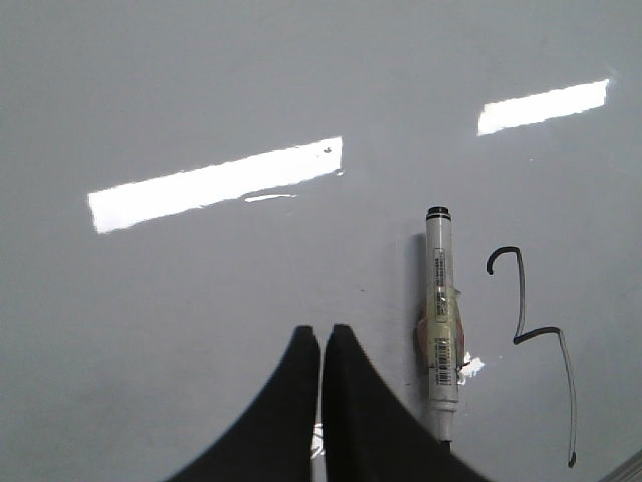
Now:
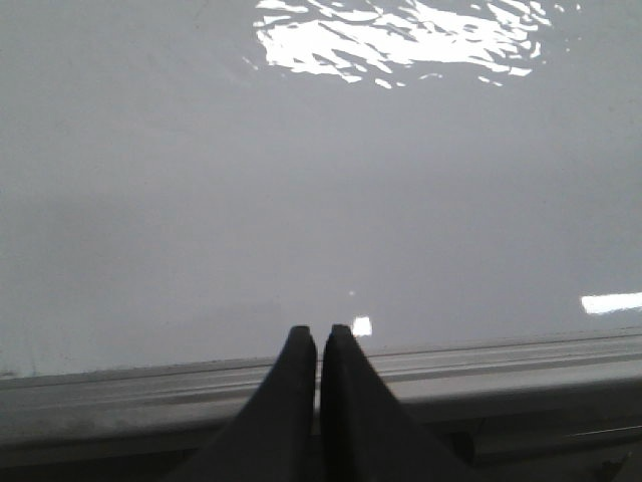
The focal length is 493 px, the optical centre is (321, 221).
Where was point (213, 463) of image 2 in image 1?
on the gripper
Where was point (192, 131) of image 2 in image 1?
out of view
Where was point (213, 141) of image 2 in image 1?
out of view
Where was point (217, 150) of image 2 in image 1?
out of view
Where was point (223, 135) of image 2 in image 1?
out of view
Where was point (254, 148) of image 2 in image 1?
out of view
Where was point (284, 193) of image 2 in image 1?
out of view
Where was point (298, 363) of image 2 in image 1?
on the gripper
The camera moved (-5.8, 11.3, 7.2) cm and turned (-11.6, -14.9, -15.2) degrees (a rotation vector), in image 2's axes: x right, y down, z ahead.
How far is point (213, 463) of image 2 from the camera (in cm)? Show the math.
Match in image 1: it moves with the camera, so can't triangulate
Depth by eye ~ 6.3 cm
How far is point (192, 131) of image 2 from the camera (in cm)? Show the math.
Match in image 1: out of view, so can't triangulate
Depth by eye ~ 21.2 cm
